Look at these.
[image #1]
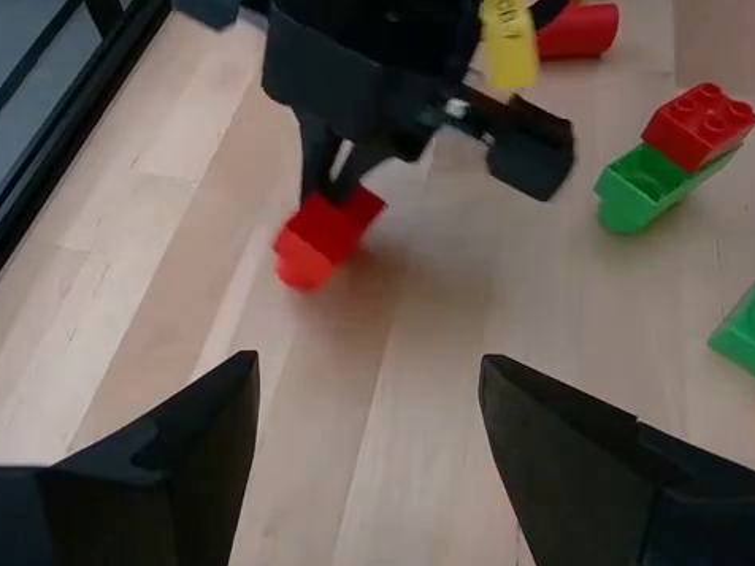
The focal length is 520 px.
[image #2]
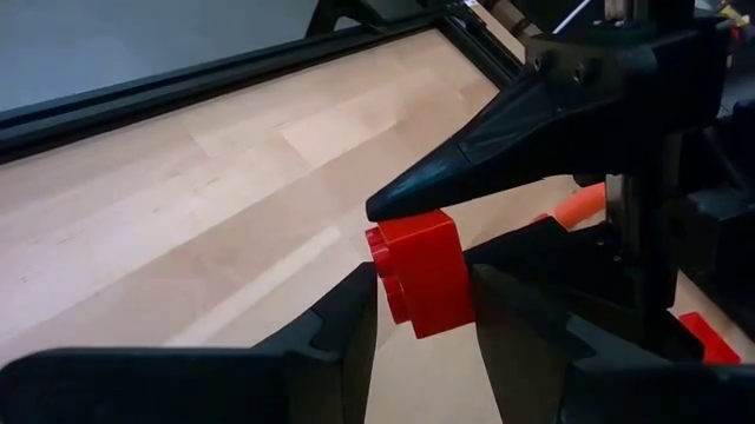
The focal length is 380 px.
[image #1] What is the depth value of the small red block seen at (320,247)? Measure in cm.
24.3
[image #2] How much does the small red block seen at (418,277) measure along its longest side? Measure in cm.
3.3
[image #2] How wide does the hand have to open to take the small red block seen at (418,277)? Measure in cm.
2.3
